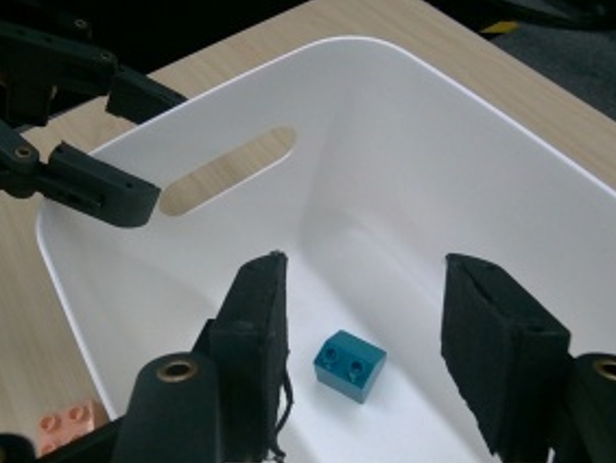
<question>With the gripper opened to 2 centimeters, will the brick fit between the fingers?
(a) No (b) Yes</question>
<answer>a</answer>
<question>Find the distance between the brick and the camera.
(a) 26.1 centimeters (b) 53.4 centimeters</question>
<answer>a</answer>
